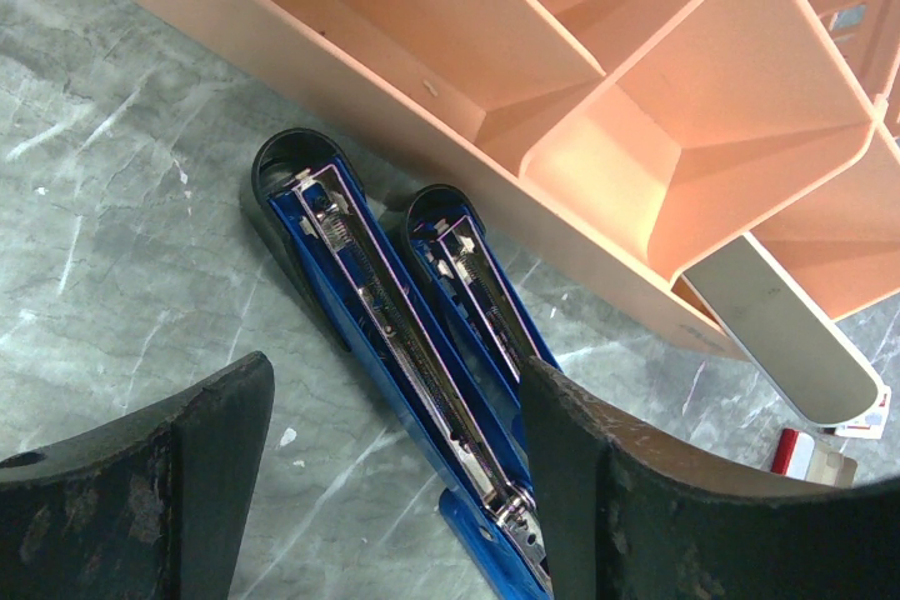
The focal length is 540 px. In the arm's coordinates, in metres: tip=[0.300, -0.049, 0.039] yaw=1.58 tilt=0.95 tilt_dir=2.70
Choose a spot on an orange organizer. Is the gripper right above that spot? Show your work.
Orange organizer: pixel (633, 128)
Where the gripper would land: (370, 358)
Error right in the picture ≈ 0.099 m
Error up in the picture ≈ 0.079 m
Picture right, in the arm's axes = (cos(yaw), sin(yaw)) = (cos(1.58), sin(1.58)) = (-0.009, 1.000)
Picture up, in the arm's axes = (-sin(yaw), cos(yaw)) = (-1.000, -0.009)
Move = error right * picture right + error up * picture up = 0.099 * (-0.009, 1.000) + 0.079 * (-1.000, -0.009) = (-0.080, 0.098) m
Goal = tip + move = (0.300, -0.049) + (-0.080, 0.098) = (0.220, 0.049) m
Length of the move = sqrt((-0.080)^2 + 0.098^2) = 0.127 m
Lined up (within 0.02 m)? 0.127 >= 0.02, so no
